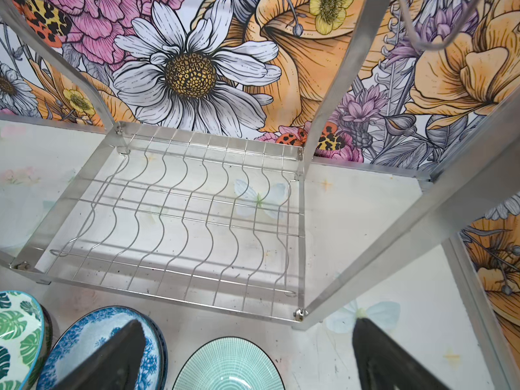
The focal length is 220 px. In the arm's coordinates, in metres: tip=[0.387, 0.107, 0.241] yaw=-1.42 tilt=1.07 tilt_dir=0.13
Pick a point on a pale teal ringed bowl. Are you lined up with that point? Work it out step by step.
Pale teal ringed bowl: pixel (229, 364)
Where the gripper would land if lowered vertically: (240, 353)
Error right in the picture ≈ -0.012 m
Error up in the picture ≈ -0.009 m
Picture right, in the arm's axes = (cos(yaw), sin(yaw)) = (cos(-1.42), sin(-1.42)) = (0.150, -0.989)
Picture up, in the arm's axes = (-sin(yaw), cos(yaw)) = (0.989, 0.150)
Move = error right × picture right + error up × picture up = -0.012 × (0.150, -0.989) + (-0.009) × (0.989, 0.150) = (-0.011, 0.011) m
New position = tip + move = (0.387, 0.107) + (-0.011, 0.011) = (0.376, 0.118) m
Length of the move = √((-0.011)² + 0.011²) = 0.016 m
Lined up (within 0.02 m)? 0.016 < 0.02, so yes
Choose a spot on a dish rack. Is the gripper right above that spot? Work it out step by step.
Dish rack: pixel (175, 221)
Where the gripper would land if lowered vertically: (240, 353)
Error right in the picture ≈ -0.117 m
Error up in the picture ≈ 0.189 m
Picture right, in the arm's axes = (cos(yaw), sin(yaw)) = (cos(-1.42), sin(-1.42)) = (0.150, -0.989)
Picture up, in the arm's axes = (-sin(yaw), cos(yaw)) = (0.989, 0.150)
Move = error right × picture right + error up × picture up = -0.117 × (0.150, -0.989) + 0.189 × (0.989, 0.150) = (0.169, 0.144) m
New position = tip + move = (0.387, 0.107) + (0.169, 0.144) = (0.556, 0.251) m
Length of the move = √(0.169² + 0.144²) = 0.222 m
Lined up (within 0.02 m)? 0.222 ≥ 0.02, so no
